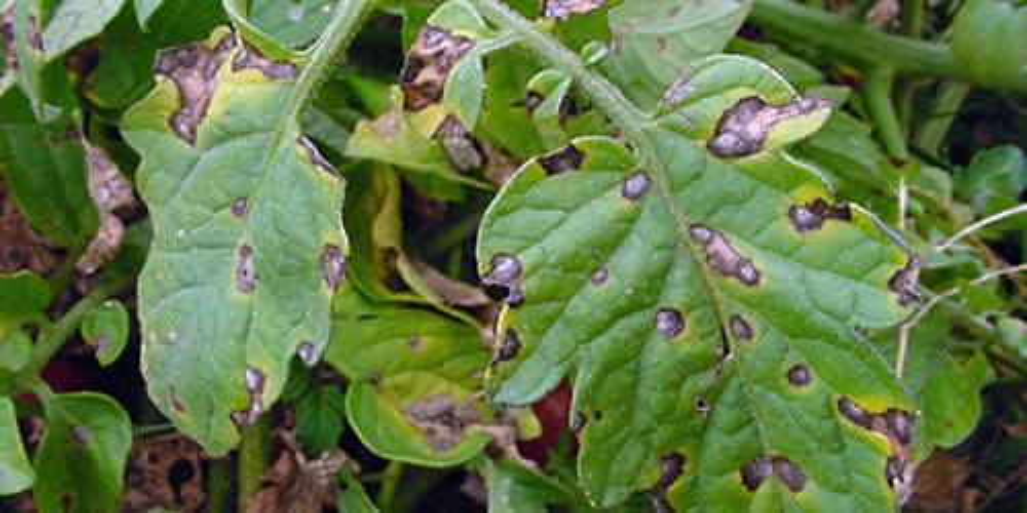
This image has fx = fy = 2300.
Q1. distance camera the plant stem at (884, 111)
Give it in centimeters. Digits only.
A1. 50.3

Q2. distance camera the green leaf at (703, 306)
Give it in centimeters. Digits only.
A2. 37.6

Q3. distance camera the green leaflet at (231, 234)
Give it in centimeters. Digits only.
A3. 39.1

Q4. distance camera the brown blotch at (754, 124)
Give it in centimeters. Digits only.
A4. 37.3

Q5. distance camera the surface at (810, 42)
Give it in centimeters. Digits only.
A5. 49.9

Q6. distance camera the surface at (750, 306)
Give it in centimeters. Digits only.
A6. 37.4

